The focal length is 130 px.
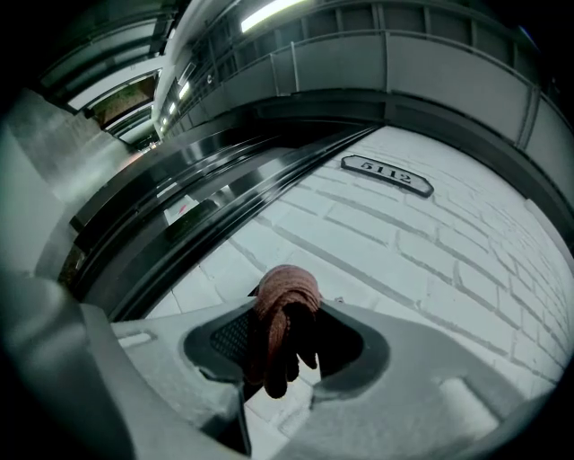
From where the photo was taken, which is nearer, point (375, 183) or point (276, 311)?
point (276, 311)

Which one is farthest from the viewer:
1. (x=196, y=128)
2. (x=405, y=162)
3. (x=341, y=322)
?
(x=196, y=128)

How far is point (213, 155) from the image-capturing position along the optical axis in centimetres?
100.7

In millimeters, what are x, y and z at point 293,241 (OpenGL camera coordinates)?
(8, -19, -209)

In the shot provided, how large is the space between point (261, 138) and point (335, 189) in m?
1.320

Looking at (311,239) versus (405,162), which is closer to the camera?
(311,239)

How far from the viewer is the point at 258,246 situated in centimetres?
21.0

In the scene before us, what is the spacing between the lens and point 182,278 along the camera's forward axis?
0.179m

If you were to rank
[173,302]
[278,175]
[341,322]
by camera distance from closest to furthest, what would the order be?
[341,322] → [173,302] → [278,175]

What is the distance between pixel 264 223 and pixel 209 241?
0.329 feet

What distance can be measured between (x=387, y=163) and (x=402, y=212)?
0.225 m

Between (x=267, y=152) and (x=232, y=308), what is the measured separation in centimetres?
134.3

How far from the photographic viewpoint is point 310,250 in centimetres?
19.5

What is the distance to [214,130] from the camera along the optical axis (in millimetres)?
1701

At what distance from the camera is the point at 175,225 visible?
8.18 inches

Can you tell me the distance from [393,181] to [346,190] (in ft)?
0.466

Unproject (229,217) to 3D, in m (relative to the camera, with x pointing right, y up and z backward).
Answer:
(-0.105, 0.019, -0.226)

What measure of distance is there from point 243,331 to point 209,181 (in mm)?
1085

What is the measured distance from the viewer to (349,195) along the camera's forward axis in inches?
10.61

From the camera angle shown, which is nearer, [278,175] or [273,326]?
[273,326]

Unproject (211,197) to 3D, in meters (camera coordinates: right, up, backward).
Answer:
(-0.160, 0.065, -0.254)

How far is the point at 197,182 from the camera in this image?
2.824 ft

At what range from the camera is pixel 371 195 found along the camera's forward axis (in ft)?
0.861
